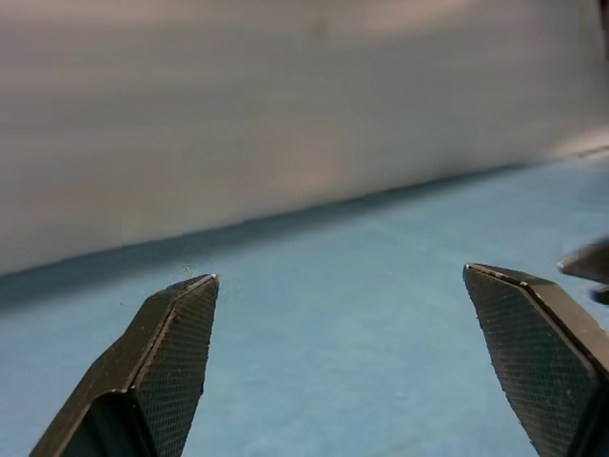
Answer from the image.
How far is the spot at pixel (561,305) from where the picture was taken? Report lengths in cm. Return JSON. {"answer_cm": 7.2}
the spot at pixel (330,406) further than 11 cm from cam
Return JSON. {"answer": true}
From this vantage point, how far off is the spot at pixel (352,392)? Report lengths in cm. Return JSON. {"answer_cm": 25.7}
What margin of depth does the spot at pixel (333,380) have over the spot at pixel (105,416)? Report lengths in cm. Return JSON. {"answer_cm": 20.9}
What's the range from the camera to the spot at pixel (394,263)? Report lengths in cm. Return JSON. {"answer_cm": 44.4}
